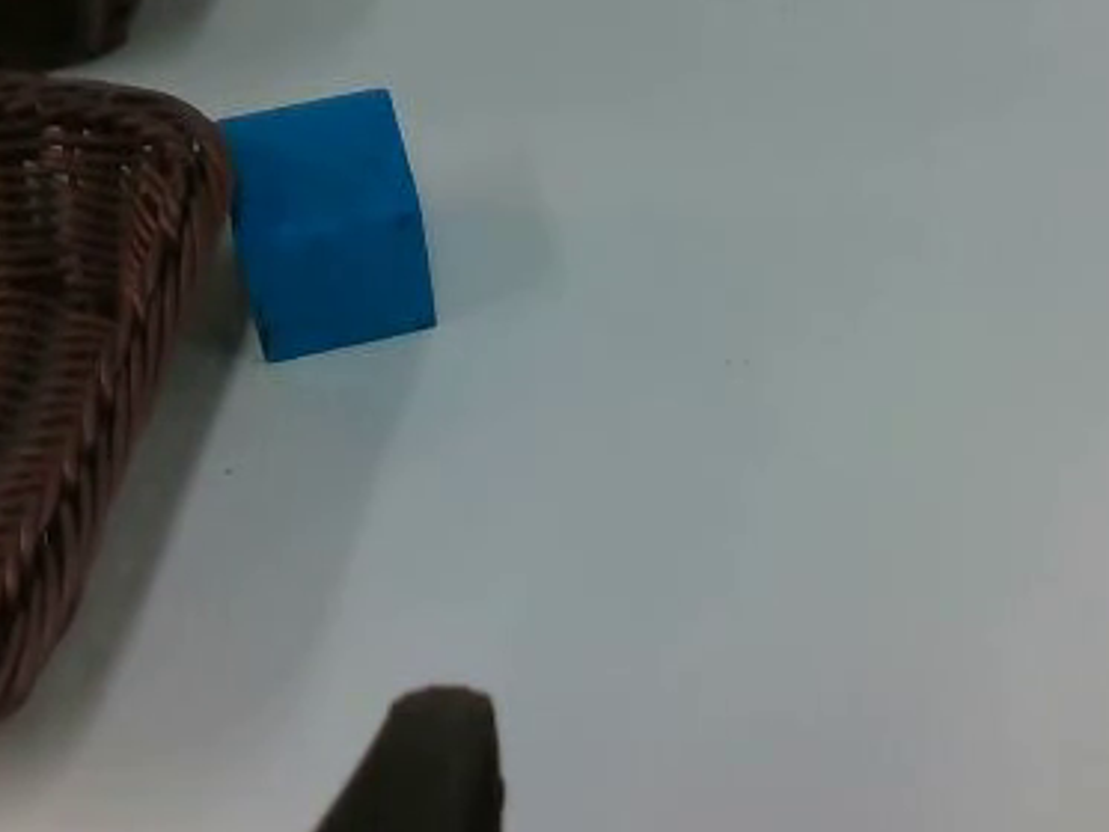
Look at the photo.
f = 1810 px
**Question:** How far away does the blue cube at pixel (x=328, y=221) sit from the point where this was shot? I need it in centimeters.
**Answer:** In this image, the depth of the blue cube at pixel (x=328, y=221) is roughly 46.9 cm.

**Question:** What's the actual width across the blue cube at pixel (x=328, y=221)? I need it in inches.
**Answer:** To grasp the blue cube at pixel (x=328, y=221), the gripper must open about 1.9 in.

